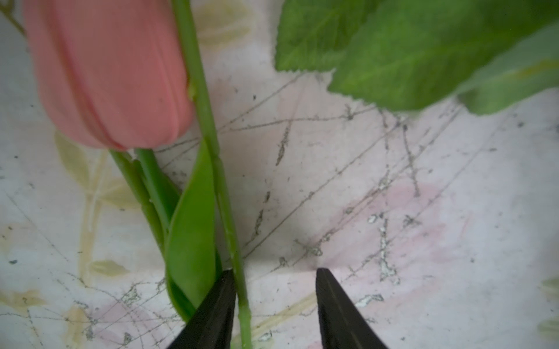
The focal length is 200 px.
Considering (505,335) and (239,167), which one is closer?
(239,167)

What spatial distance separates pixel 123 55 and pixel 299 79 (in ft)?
0.174

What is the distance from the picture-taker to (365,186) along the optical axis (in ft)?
0.285

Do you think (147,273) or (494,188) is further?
(147,273)

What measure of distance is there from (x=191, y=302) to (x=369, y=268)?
8.7 cm

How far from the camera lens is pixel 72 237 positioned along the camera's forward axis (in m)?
0.103

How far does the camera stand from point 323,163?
84 millimetres

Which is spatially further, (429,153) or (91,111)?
(429,153)

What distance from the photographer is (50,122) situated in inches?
3.25

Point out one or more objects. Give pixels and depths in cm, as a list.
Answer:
- green stem (225, 211): 9.1 cm

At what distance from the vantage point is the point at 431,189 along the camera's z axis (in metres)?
0.086

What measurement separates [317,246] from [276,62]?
80 millimetres

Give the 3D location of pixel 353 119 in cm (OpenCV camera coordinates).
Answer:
(3.1, -1.9, 7.8)

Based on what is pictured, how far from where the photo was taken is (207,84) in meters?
0.075

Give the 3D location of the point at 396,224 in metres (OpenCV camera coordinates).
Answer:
(0.057, 0.024, 0.093)

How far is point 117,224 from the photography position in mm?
99

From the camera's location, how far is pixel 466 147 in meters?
0.080

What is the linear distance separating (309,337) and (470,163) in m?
0.124
